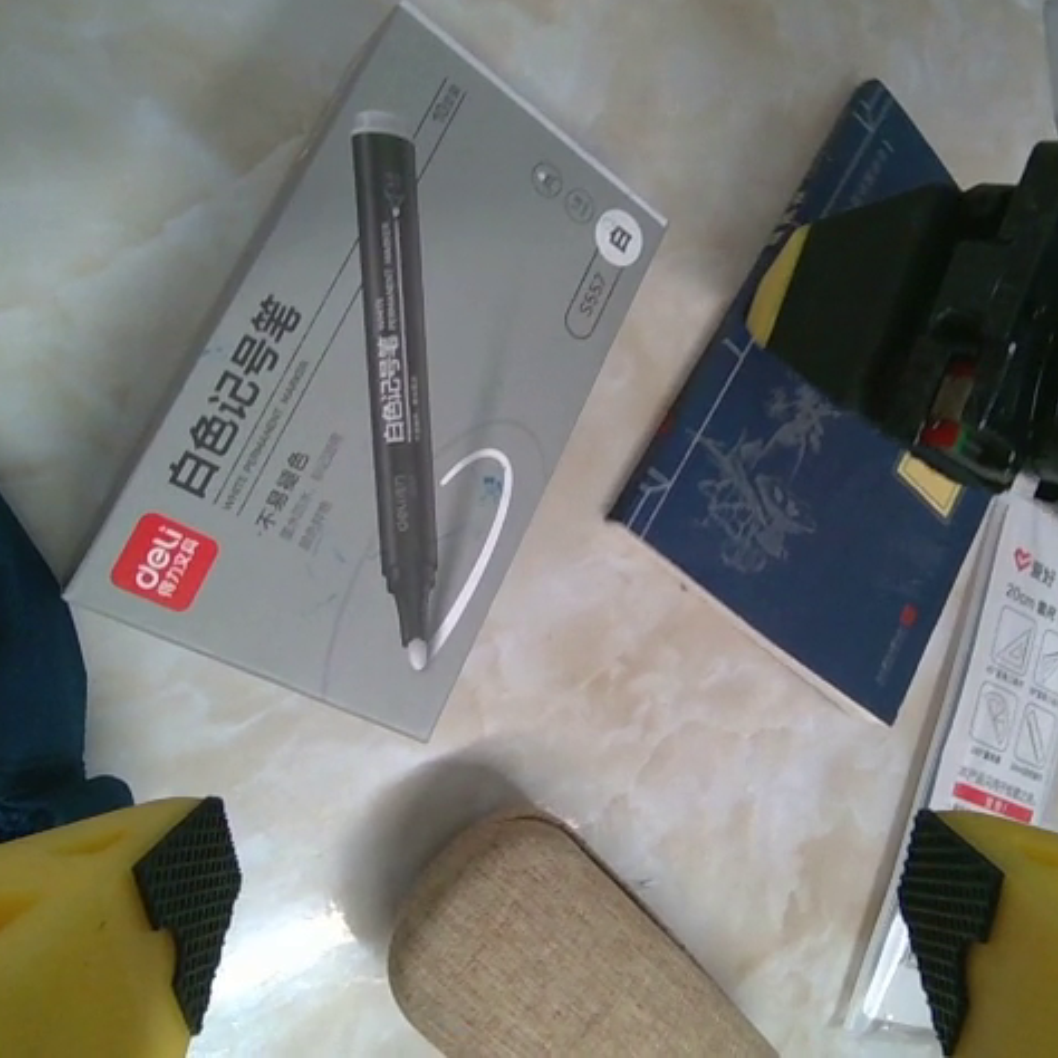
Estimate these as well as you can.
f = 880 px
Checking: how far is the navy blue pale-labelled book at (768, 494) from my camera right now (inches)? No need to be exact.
approximately 11 inches
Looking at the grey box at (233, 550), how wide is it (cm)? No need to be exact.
approximately 8 centimeters
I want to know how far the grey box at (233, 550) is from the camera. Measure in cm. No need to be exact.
approximately 18 centimeters
